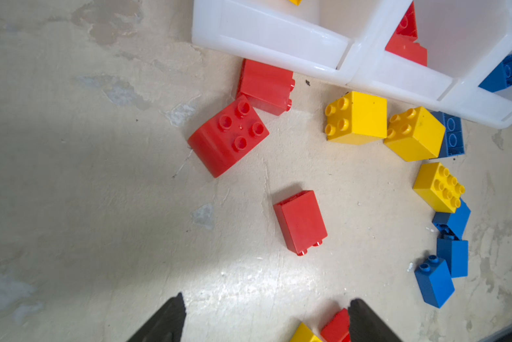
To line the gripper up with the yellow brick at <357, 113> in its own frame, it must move 6cm up.
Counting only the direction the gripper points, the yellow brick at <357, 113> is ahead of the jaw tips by 12cm.
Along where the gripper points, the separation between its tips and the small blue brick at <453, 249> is 12cm.
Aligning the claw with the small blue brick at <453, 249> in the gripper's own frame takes 20cm right and 8cm down.
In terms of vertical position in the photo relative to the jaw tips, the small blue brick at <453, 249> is further up.
